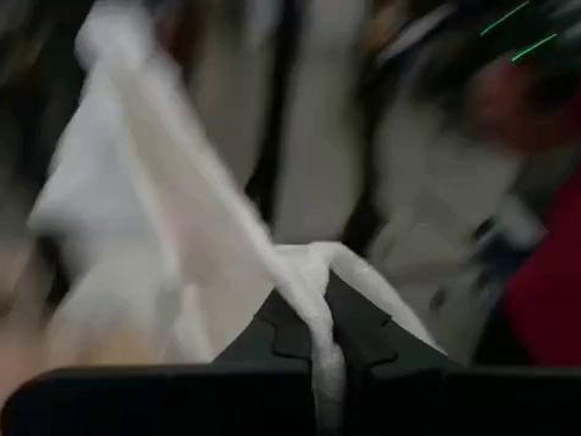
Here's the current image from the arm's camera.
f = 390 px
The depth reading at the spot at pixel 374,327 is 0.071 m.
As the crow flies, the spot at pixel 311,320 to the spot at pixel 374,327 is 0.012 m.
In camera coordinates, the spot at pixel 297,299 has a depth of 0.084 m.
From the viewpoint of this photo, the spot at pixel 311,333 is 0.070 m away.
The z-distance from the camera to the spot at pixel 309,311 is 0.079 m.
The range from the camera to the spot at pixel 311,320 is 0.076 m.
